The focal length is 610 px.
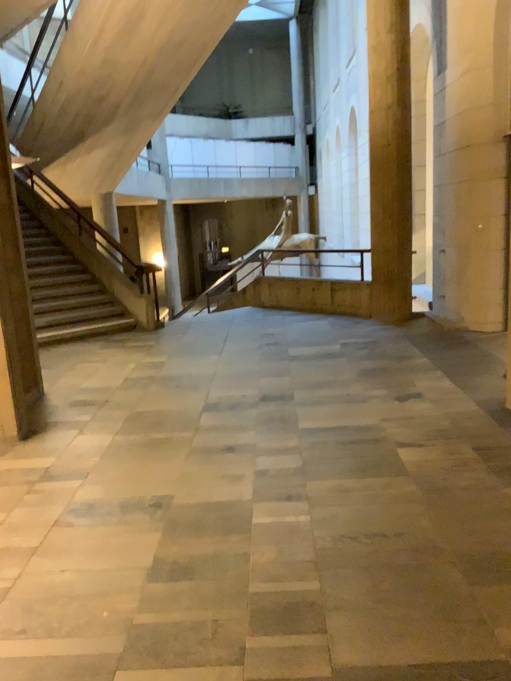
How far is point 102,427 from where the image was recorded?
4514mm

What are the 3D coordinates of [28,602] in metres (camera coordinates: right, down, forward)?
(-0.94, 1.09, 2.53)

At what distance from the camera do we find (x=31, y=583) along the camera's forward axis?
8.73 ft

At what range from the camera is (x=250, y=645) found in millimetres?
2198

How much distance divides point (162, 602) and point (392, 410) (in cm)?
252

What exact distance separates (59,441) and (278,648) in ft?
8.56

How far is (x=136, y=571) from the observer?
8.83 ft

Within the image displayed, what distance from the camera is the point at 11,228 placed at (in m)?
4.38

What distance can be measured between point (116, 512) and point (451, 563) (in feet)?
5.58

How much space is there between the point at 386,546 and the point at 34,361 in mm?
3088

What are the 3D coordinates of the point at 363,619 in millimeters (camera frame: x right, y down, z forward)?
(408, 1055, 2299)

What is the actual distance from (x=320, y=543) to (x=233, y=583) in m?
0.49

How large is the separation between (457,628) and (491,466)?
1473 mm

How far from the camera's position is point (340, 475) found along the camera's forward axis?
3.52 metres

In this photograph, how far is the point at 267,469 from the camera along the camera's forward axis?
3.66 meters

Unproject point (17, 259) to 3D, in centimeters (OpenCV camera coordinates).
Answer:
(-175, -59, 444)

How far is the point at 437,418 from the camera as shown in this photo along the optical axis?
4285 millimetres

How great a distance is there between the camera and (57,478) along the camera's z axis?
371 centimetres
